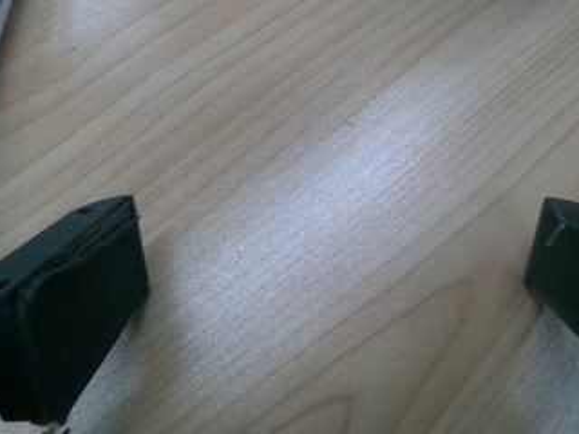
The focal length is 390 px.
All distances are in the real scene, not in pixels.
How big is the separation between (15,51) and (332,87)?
0.100m

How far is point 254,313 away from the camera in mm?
94

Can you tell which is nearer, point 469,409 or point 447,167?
point 469,409

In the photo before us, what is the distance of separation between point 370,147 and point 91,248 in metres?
0.075

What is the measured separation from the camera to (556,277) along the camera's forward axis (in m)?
0.074

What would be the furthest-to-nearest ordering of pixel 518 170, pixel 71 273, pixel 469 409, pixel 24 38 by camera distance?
pixel 24 38, pixel 518 170, pixel 469 409, pixel 71 273

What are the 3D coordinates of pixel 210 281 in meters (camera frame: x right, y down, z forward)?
(-0.019, 0.016, 0.098)

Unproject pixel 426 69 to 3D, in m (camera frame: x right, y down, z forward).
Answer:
(0.043, -0.047, 0.121)

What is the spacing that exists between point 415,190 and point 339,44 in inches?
2.21

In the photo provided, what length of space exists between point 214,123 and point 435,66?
0.071 meters

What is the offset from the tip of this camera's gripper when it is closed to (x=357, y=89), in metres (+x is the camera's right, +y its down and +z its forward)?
(0.005, -0.041, 0.008)

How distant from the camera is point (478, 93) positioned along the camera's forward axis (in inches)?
4.62

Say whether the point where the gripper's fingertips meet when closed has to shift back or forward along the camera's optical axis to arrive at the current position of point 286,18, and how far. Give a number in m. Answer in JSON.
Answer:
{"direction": "forward", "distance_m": 0.020}

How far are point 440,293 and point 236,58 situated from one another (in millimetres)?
92

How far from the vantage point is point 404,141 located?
0.365ft

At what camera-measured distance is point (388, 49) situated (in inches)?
4.92

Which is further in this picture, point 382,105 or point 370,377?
point 382,105

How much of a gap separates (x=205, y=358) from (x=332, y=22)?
0.110 meters

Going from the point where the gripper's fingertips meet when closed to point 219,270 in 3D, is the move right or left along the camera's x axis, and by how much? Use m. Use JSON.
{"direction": "left", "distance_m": 0.033}

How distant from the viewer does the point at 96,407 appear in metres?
0.087

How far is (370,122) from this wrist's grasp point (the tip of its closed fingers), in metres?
0.031

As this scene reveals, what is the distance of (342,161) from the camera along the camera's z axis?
109 millimetres

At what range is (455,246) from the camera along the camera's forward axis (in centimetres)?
9.9

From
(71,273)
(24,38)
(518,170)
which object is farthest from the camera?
(24,38)

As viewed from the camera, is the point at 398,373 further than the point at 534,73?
No

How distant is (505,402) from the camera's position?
0.278ft

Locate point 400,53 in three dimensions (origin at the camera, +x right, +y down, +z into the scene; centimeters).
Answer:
(3.6, -5.3, 12.4)
